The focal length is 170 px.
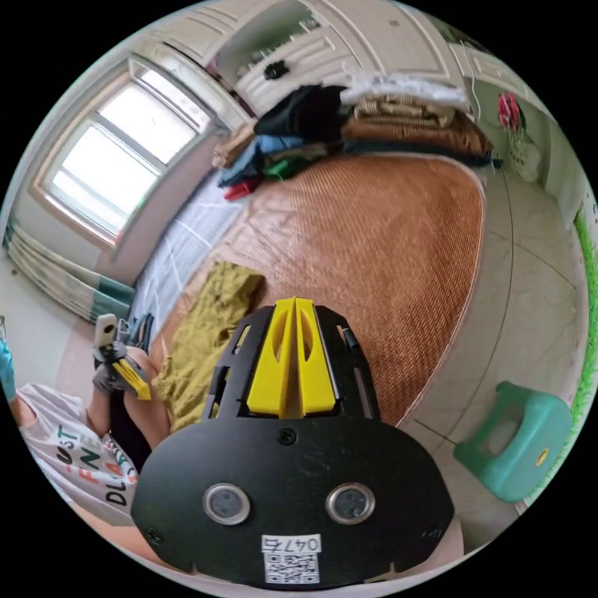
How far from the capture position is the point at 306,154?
47.2 centimetres

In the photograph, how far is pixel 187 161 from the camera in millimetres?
1347

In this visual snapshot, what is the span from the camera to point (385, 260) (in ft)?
0.82

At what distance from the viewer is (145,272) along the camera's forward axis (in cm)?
140.7

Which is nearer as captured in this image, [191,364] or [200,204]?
[191,364]

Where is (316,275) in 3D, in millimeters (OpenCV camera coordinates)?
(28, -47, 306)

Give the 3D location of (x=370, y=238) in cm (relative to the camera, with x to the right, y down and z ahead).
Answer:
(12.1, -11.0, 27.9)

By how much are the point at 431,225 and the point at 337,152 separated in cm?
43.4

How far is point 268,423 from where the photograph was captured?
4.8 centimetres

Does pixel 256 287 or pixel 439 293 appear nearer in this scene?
pixel 439 293

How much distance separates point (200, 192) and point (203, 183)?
0.31m

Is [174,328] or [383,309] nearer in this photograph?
[383,309]

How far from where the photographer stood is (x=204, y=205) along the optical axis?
1024mm

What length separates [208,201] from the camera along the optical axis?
100.5cm

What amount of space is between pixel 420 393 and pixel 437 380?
0.03 meters

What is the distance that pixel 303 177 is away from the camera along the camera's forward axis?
18.65 inches

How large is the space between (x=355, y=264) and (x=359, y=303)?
6.9 centimetres

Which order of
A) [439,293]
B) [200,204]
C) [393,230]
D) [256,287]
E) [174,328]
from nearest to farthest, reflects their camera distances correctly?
[439,293], [393,230], [256,287], [174,328], [200,204]

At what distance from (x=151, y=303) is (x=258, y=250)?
2.943 ft

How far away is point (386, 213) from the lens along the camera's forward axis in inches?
11.05

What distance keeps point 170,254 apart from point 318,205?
43.26 inches

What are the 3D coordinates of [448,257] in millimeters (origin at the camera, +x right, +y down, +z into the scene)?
(226, -68, 205)

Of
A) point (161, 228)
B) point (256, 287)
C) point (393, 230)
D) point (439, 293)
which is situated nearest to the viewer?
point (439, 293)
